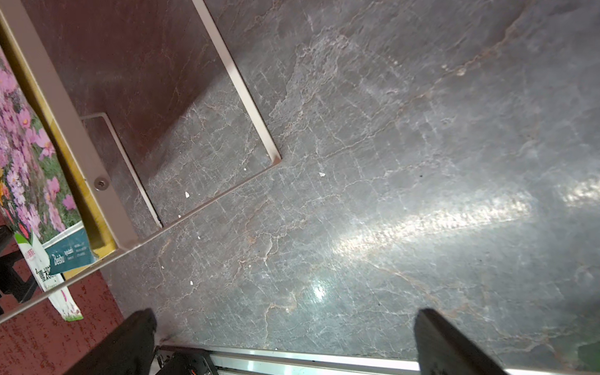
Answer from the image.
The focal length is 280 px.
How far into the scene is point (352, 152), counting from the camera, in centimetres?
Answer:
24.1
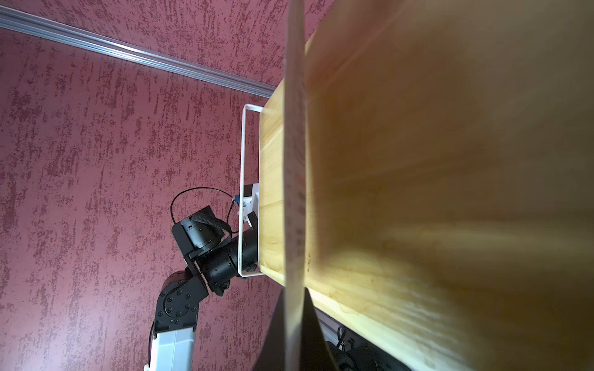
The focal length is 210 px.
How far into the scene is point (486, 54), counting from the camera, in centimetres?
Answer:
6.1
